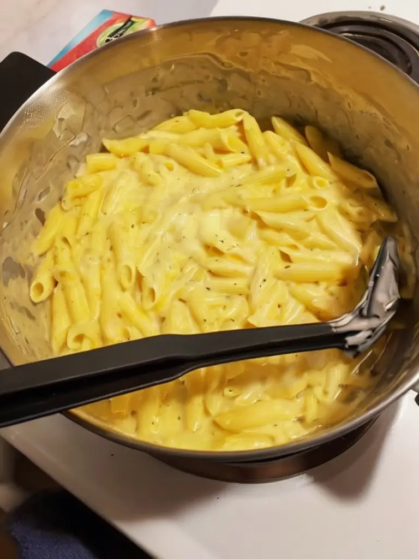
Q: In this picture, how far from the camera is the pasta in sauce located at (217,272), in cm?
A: The camera is 45.5cm from the pasta in sauce located at (217,272).
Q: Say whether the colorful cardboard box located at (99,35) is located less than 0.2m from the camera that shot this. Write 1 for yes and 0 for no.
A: 0
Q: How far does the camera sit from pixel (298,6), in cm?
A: Approximately 54.3cm.
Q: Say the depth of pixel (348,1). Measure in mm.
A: Looks like 539mm.
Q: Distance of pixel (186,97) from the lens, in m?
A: Estimated at 0.502m.
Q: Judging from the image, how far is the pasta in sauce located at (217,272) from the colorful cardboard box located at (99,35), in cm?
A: roughly 20.5cm
